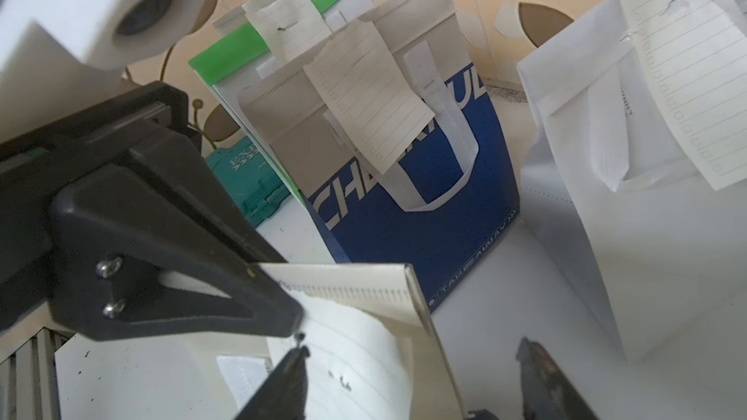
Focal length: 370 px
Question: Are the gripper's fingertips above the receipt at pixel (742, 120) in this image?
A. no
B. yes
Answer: A.

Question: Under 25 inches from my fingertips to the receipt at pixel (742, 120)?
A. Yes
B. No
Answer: A.

